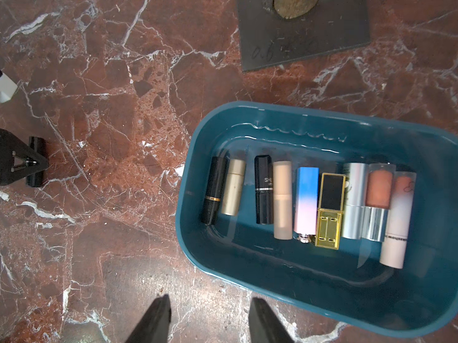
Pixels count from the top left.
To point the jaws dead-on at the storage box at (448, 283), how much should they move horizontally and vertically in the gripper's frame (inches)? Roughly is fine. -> right: 8 inches, down: 2 inches
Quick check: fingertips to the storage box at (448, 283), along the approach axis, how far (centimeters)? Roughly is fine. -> roughly 6 centimeters
